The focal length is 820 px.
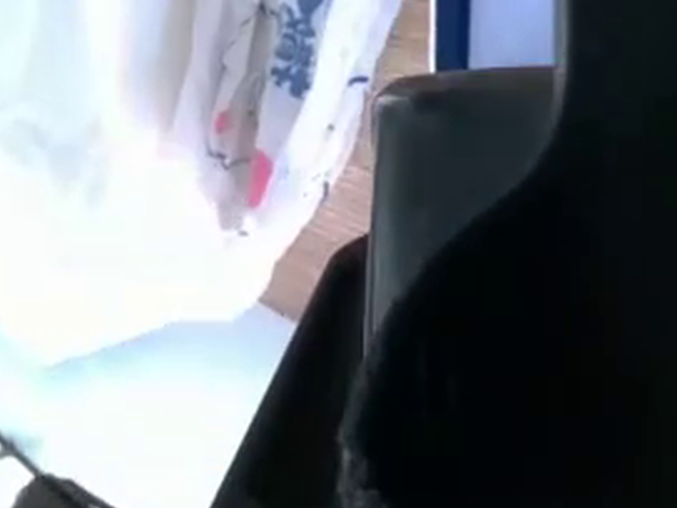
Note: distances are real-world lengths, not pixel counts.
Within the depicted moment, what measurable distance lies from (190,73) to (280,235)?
123 mm

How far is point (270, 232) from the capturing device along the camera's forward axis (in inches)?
11.85

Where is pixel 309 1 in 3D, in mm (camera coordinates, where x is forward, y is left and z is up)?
(338, 10, 101)

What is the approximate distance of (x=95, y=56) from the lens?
38.2 centimetres

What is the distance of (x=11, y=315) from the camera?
33.1 centimetres

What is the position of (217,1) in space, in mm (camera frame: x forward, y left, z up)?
(374, 51, 110)

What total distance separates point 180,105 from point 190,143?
1.8 cm

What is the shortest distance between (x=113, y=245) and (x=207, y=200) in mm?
47

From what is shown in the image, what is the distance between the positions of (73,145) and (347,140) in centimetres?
15.4

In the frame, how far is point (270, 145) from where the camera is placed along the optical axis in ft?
1.19

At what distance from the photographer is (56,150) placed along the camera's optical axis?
1.229 ft

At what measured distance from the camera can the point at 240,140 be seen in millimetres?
374

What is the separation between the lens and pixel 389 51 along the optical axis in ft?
1.02

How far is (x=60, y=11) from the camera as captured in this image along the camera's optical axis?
1.194ft
